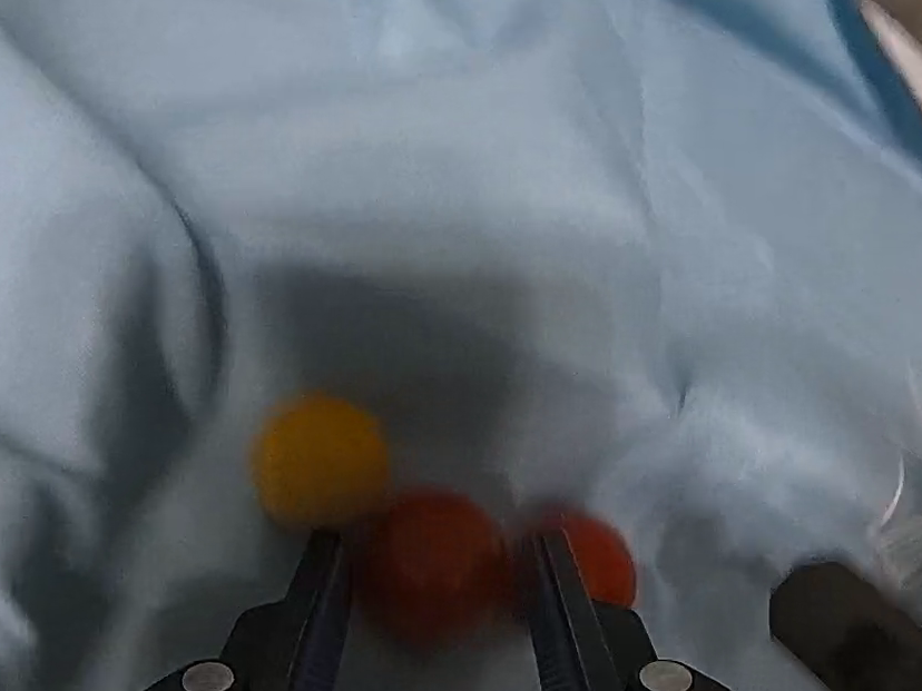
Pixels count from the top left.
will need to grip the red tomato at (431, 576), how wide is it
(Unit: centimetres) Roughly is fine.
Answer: About 3cm.
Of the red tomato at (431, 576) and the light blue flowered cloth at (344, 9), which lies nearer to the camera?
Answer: The red tomato.
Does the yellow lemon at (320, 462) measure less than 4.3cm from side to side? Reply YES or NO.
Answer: YES.
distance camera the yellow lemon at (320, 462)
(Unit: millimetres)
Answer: About 119mm.
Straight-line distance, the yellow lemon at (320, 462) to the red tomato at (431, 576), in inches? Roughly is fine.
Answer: About 1in.
